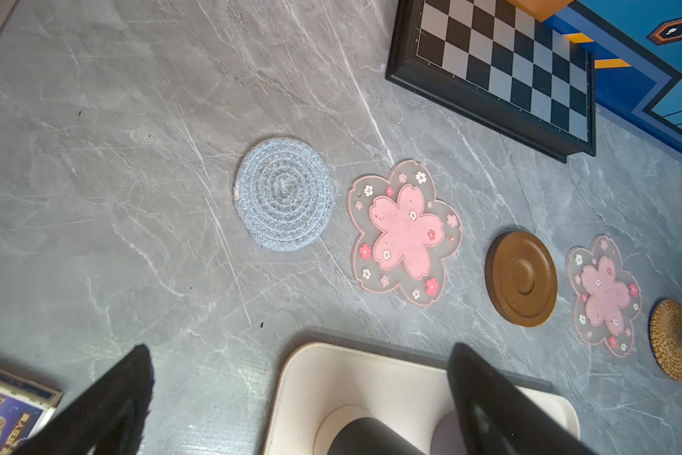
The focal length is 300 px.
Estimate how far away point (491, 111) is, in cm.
38.7
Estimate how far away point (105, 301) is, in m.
0.25
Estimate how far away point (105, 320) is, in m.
0.25
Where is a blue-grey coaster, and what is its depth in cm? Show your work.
Position in the image: (284, 192)
Opposite edges: (260, 141), (307, 244)
Size in pixels = √((307 - 260)² + (244 - 141)²) = 113 px
Physical size ≈ 10.9 cm
Distance = focal length × physical size / size in pixels = 300 × 10.9 / 113 = 28.9 cm
